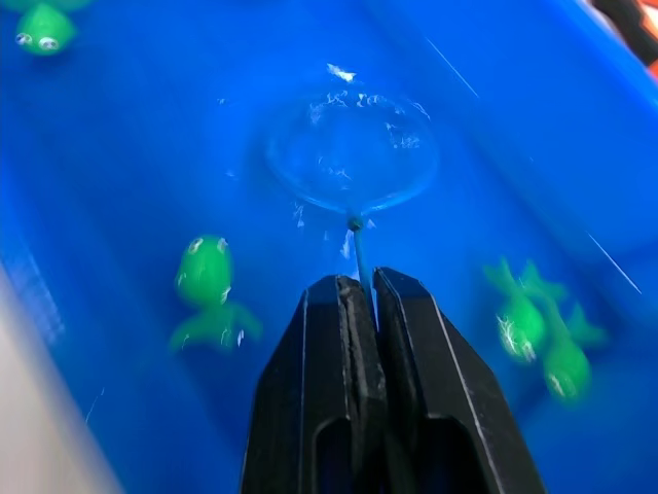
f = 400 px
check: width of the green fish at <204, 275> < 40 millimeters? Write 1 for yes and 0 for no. 1
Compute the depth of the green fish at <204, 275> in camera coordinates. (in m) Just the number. 0.125
